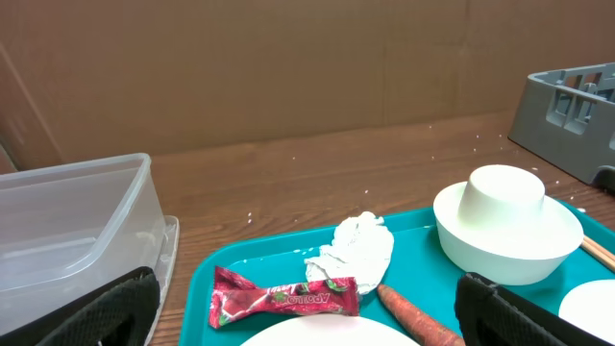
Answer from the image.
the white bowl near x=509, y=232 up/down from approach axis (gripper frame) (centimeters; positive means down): 9
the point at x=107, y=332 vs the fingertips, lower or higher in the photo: lower
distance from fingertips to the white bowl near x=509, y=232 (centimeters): 24
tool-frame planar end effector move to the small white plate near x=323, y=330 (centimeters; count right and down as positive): (1, 15)
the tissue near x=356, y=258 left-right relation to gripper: right
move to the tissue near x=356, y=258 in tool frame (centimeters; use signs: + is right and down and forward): (4, 12, 15)
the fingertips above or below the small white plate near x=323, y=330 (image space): above
